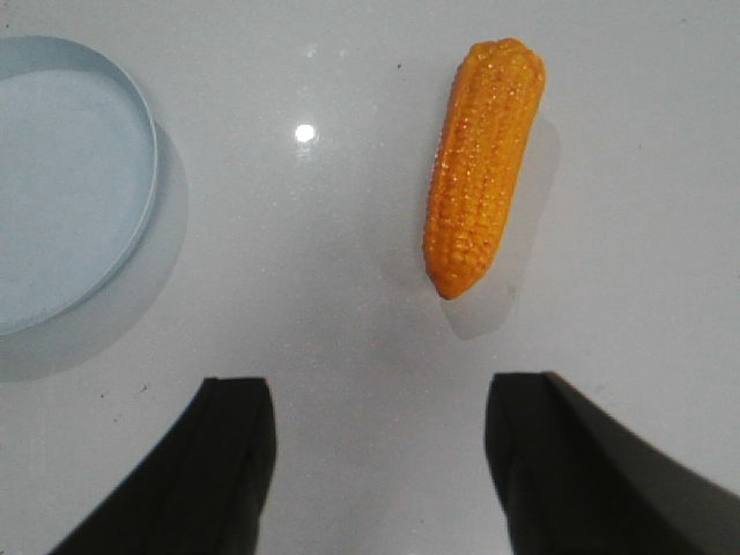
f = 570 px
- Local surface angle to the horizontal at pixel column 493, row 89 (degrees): 7
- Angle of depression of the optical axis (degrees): 73
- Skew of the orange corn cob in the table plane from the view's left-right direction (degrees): 72
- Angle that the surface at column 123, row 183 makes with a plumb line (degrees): 90
